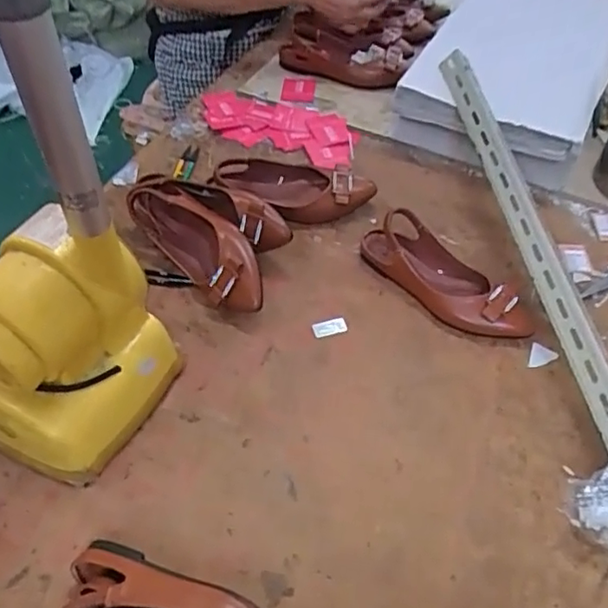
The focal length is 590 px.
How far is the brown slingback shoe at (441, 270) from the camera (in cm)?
74.2
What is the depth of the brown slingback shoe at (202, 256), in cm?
75.8
